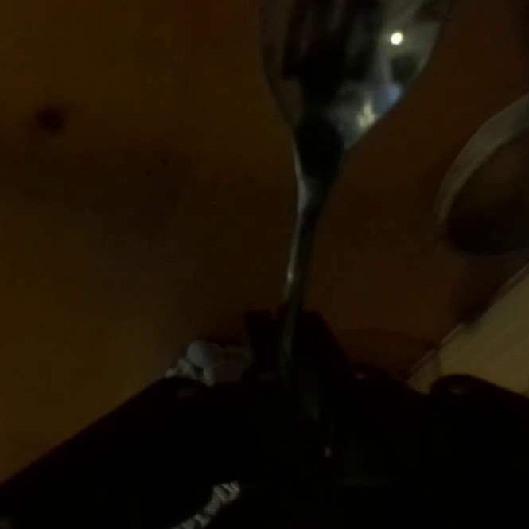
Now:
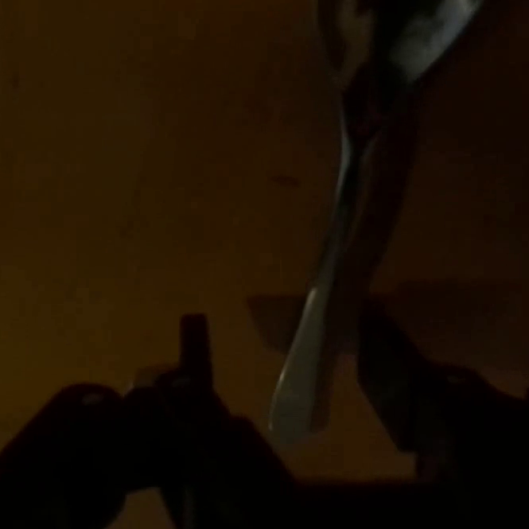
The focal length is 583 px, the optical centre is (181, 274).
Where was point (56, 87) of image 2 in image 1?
out of view
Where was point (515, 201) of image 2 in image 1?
[109, 233]
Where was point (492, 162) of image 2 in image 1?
[90, 214]
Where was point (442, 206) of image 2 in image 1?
[70, 236]
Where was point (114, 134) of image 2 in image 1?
out of view
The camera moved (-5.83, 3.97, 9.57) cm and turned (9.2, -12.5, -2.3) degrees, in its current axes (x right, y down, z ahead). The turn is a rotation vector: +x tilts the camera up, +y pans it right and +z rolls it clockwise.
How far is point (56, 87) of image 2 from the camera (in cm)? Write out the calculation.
Match in image 1: out of view, so can't triangulate
Depth ≈ 14.6 cm
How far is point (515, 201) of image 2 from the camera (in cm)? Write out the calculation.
Match in image 1: (109, 233)
Lens distortion: small
Without the rotation = (109, 233) rotated by (-9.2, 12.5, 2.3) degrees = (237, 327)
Parallax in x = 237 − 515 = -278 px
Pixels from centre = 237 − 181 = 56 px
Depth = (focal length × move right − pixels from centre × move ahead) / parallax = (583 × (-5.83) − 56 × 9.57) / (-278) = (-3398.89 − 535.92) / (-278) = -3934.81 / (-278) = 14.2 cm
